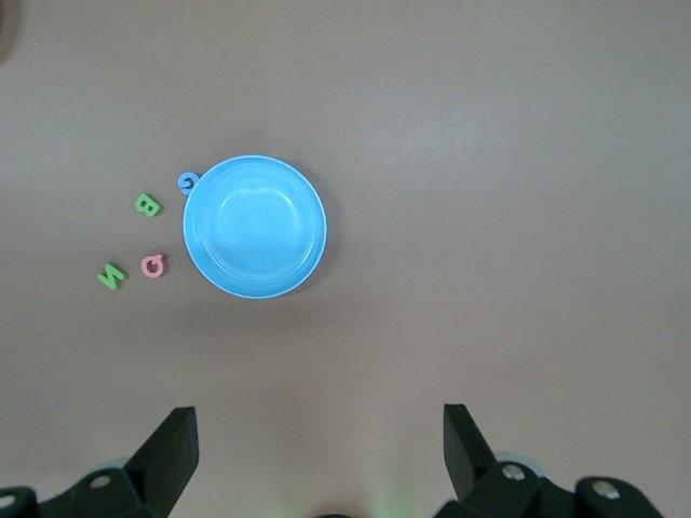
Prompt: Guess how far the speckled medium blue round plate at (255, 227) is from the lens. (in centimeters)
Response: Relative to the camera, the speckled medium blue round plate at (255, 227) sits at a depth of 59.4 centimeters.

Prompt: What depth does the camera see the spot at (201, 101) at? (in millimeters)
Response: The distance between the lens and the spot at (201, 101) is 568 millimeters.

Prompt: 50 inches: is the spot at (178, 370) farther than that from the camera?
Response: No.

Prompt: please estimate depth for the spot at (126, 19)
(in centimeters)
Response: The range from the camera to the spot at (126, 19) is 55.1 centimeters.

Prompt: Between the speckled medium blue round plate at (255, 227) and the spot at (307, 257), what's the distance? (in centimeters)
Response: The 3D distance between the speckled medium blue round plate at (255, 227) and the spot at (307, 257) comes to 8.5 centimeters.

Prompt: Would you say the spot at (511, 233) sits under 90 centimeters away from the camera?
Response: Yes.

